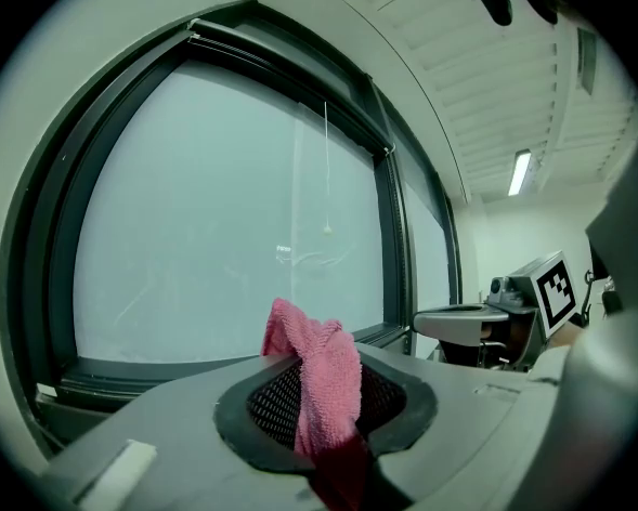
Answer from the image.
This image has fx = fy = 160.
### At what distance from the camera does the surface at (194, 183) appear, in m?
0.223 m

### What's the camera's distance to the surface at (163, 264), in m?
0.188 m

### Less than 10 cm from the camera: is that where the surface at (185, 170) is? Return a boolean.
false

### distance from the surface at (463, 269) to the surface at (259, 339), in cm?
362.7 cm

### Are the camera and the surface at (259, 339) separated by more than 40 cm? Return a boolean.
false

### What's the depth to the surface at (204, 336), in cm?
21.7 cm

